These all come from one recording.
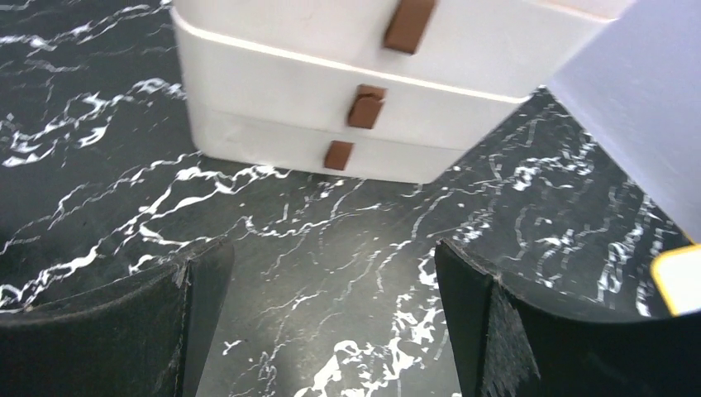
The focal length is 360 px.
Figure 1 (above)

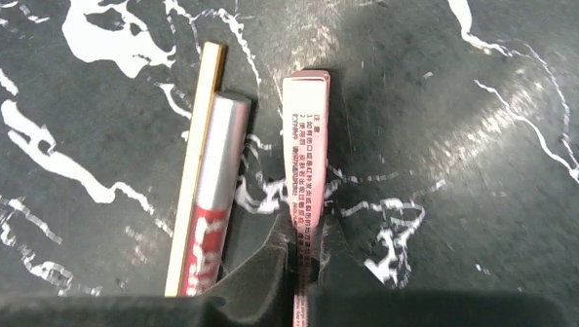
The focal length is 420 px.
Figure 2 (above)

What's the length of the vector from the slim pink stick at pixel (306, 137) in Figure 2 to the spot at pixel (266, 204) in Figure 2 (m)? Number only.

0.05

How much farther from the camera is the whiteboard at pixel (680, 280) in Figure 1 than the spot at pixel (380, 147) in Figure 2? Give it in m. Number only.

0.27

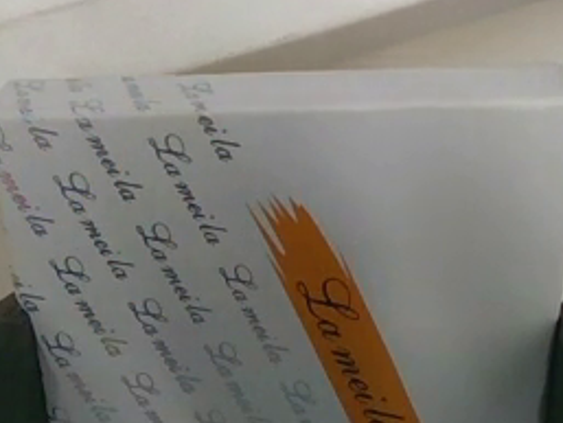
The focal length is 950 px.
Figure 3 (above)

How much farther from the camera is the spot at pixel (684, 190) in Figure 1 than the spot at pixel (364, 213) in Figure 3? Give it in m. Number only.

0.39

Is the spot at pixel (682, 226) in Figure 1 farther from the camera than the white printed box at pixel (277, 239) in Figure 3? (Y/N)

Y

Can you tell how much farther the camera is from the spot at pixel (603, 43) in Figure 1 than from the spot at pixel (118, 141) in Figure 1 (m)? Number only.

0.17

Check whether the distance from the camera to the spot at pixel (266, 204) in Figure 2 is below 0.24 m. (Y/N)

Y

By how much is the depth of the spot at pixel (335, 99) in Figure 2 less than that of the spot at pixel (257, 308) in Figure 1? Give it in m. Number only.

0.16

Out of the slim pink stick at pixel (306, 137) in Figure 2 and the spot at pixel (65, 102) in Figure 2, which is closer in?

slim pink stick at pixel (306, 137) in Figure 2

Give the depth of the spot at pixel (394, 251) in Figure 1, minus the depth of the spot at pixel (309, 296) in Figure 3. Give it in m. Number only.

0.24

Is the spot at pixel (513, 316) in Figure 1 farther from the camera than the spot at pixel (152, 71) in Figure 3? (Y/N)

N

